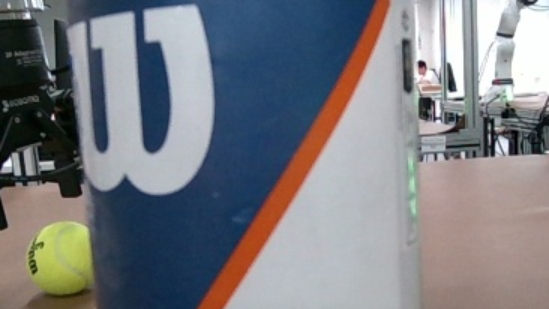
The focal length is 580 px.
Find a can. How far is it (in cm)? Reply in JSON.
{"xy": [240, 6], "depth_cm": 8.8}
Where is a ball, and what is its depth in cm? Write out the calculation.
Location: (60, 249)
Edge pixels: (60, 222), (60, 294)
Size in the image = 294 - 222 = 72 px
Actual size ≈ 6.7 cm
Distance = focal length · actual size / size in the image = 580 · 6.7 / 72 = 54.0 cm
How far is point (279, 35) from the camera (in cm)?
8.9
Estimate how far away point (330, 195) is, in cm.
9.7
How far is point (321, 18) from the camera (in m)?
0.09
